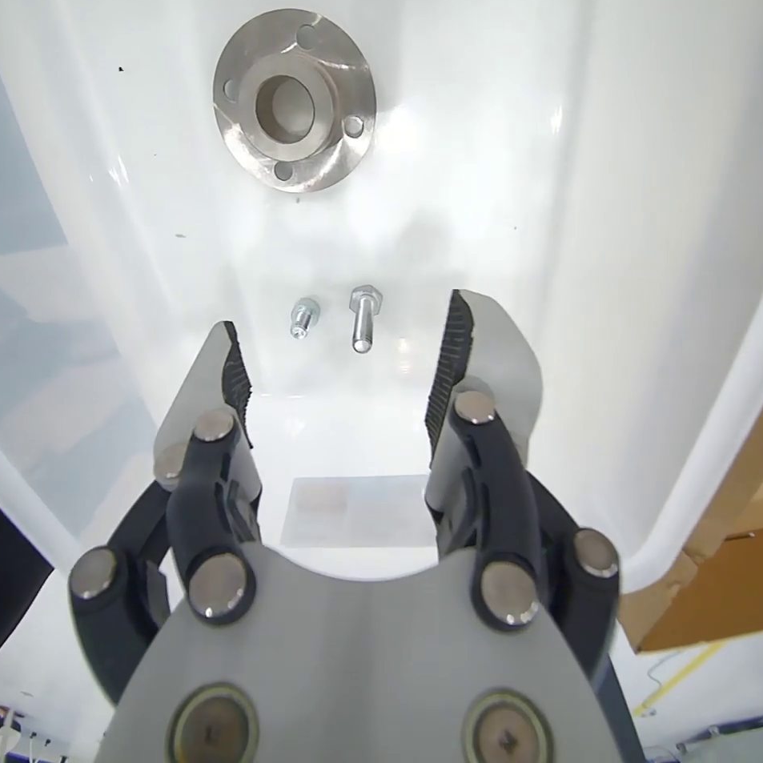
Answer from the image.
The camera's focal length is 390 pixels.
Input: What's the actual width across the round flange at (286, 130)?
Output: 5.5 cm.
Input: The round flange at (286, 130) is how far from the camera?
Output: 13.5 cm.
